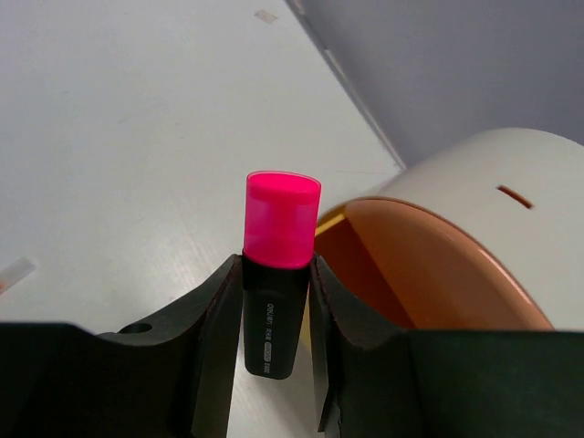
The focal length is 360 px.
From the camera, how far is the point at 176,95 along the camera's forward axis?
0.439 metres

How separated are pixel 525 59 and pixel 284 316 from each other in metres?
0.385

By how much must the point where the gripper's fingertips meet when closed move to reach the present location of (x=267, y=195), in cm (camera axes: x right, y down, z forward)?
(-0.2, -2.6, -2.6)

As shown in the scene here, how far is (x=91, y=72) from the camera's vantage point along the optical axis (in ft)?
1.345

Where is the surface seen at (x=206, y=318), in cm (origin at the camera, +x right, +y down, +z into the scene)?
(-2.0, 2.2, 8.5)

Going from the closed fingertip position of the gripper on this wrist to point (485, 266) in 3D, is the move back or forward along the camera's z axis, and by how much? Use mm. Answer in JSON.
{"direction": "forward", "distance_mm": 35}

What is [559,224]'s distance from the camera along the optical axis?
212 millimetres

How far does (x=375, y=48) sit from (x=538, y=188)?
1.168 ft

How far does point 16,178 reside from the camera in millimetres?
345

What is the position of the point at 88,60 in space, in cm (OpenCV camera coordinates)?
(-23.8, -19.2, 41.4)

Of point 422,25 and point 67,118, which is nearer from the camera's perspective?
point 67,118

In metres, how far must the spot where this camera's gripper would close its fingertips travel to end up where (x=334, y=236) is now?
0.109

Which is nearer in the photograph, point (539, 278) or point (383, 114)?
point (539, 278)

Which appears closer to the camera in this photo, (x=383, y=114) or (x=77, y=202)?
(x=77, y=202)

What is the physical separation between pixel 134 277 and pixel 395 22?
1.450 feet

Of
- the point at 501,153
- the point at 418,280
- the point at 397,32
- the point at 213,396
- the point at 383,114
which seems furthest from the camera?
the point at 383,114

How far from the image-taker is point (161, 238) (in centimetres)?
37.4

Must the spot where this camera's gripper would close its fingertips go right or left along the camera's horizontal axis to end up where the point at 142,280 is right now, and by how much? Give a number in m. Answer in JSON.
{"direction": "left", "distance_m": 0.142}

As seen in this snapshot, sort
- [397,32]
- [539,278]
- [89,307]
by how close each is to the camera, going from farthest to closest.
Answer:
[397,32]
[89,307]
[539,278]

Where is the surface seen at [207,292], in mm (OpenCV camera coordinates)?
(-24, 19, 102)

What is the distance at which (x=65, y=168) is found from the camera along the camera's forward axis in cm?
36.4

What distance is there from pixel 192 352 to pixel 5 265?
0.350 meters

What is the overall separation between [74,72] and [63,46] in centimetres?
3.7

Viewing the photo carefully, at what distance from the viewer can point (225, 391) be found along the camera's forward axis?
92 millimetres

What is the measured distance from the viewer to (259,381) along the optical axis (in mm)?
359

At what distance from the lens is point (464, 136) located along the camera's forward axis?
449 mm
